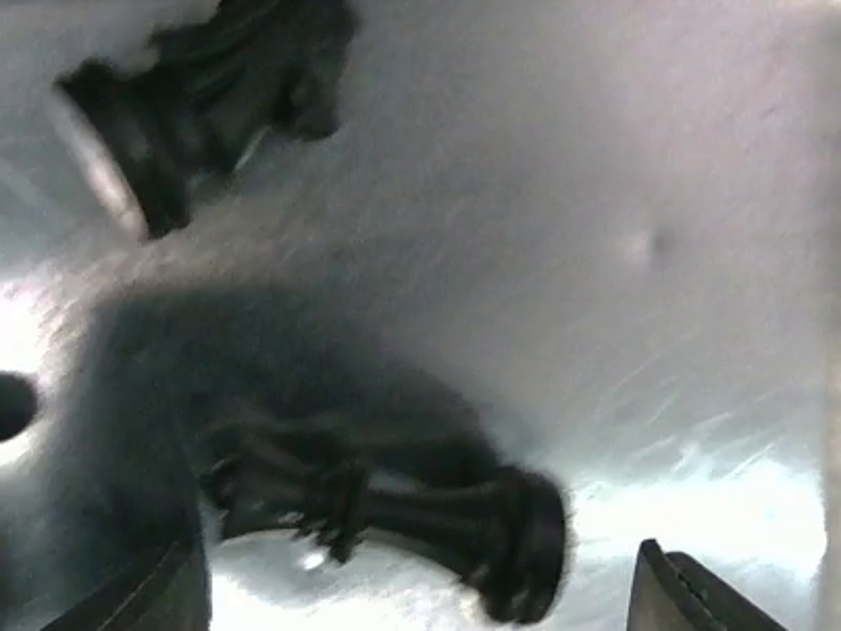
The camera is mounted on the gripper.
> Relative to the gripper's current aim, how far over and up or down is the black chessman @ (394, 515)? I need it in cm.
0.3 centimeters to the left, 0.9 centimeters up.
